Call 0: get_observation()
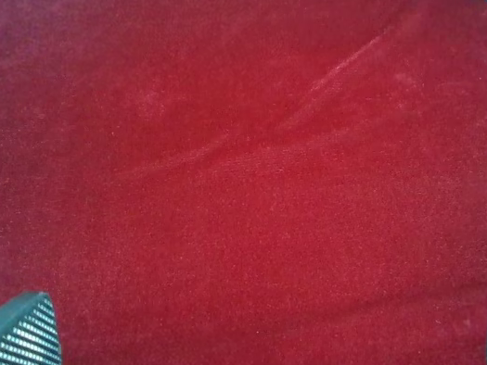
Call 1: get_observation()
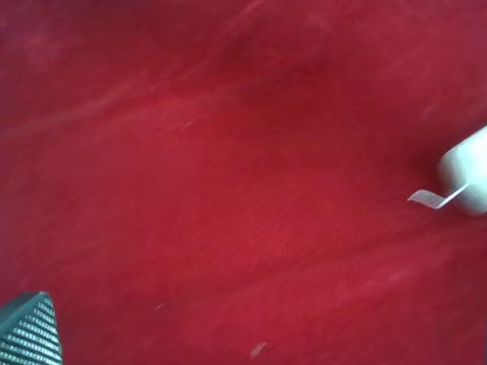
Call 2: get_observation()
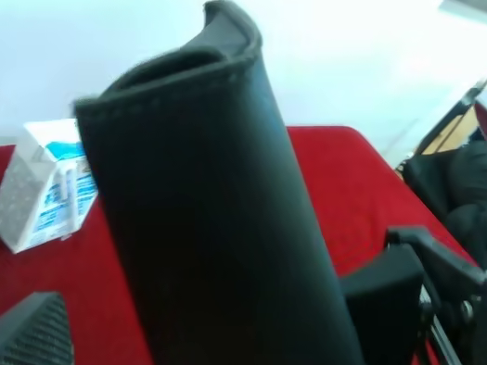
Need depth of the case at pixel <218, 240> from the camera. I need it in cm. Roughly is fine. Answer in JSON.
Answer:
{"result_cm": 11}
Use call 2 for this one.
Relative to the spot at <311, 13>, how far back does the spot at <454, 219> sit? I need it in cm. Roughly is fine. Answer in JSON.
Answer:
{"result_cm": 48}
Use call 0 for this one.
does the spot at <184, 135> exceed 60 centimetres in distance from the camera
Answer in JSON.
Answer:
{"result": false}
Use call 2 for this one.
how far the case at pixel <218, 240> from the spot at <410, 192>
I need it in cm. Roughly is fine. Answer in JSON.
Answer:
{"result_cm": 87}
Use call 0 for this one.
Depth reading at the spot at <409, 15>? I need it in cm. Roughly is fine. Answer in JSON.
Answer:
{"result_cm": 54}
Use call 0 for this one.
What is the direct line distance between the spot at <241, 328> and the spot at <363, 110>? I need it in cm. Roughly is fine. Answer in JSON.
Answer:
{"result_cm": 22}
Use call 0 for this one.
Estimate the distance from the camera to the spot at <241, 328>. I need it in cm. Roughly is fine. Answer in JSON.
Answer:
{"result_cm": 36}
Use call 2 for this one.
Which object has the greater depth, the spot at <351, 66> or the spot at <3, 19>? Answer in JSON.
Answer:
{"result": "spot at <351, 66>"}
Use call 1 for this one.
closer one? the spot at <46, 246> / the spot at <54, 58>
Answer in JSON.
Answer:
{"result": "spot at <46, 246>"}
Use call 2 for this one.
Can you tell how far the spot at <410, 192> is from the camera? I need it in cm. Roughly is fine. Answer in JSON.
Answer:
{"result_cm": 94}
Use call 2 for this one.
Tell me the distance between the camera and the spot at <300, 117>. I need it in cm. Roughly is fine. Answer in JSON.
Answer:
{"result_cm": 92}
